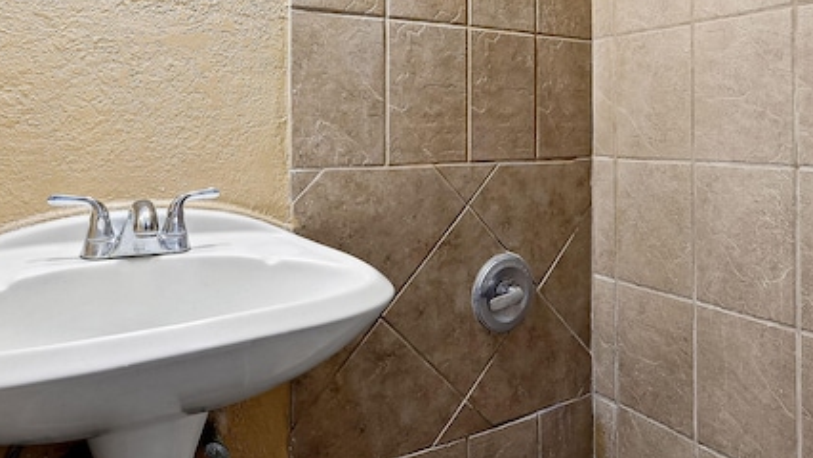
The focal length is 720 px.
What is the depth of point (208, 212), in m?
1.147
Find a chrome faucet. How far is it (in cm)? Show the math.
Position in the image: (134, 228)
Edge pixels: (48, 203), (218, 195)
Apparent span = √((218 − 48)² + (203 − 195)²) = 170 px
Actual span ≈ 24.1 cm
Distance from the camera = focal length × actual span ÷ apparent span = 720 × 24.1 ÷ 170 = 102.1 cm
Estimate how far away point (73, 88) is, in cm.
107.5
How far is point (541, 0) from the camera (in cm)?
148.3
